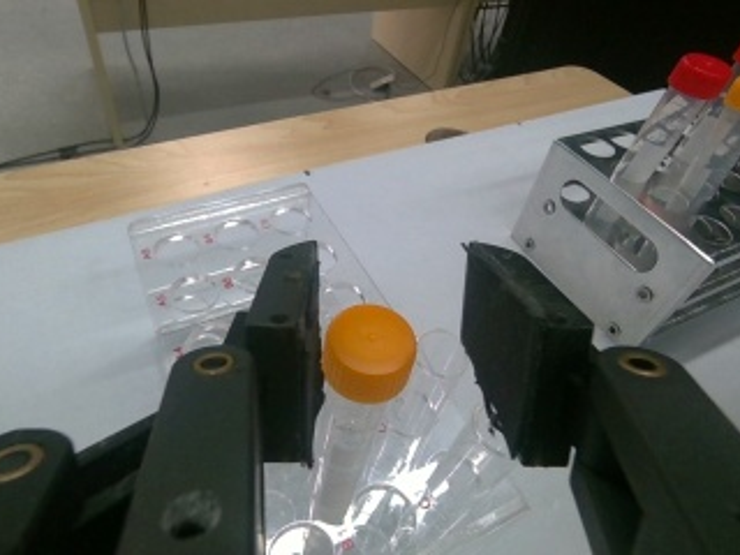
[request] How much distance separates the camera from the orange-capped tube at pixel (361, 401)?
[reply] approx. 11.2 cm
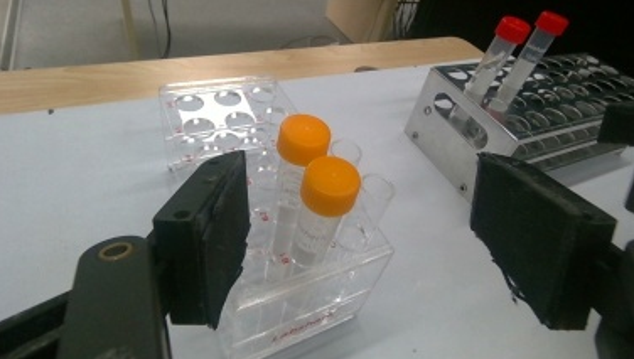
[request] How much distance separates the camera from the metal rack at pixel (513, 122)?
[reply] approx. 27.4 cm
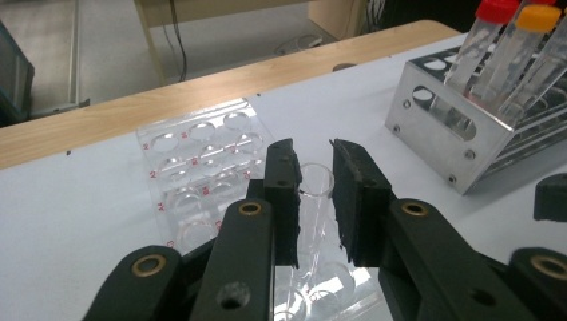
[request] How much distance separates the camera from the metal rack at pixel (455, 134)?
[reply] approx. 22.7 cm
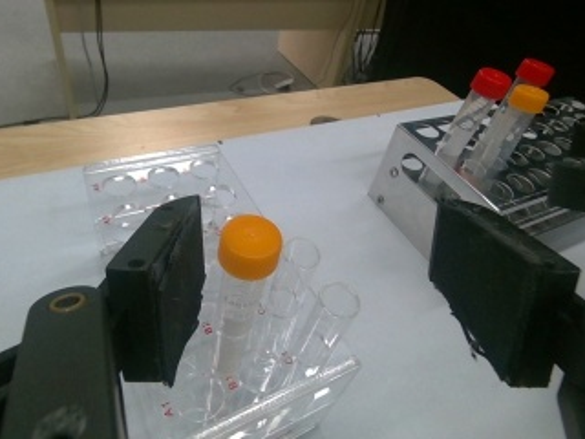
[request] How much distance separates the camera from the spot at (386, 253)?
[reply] approx. 30.9 cm
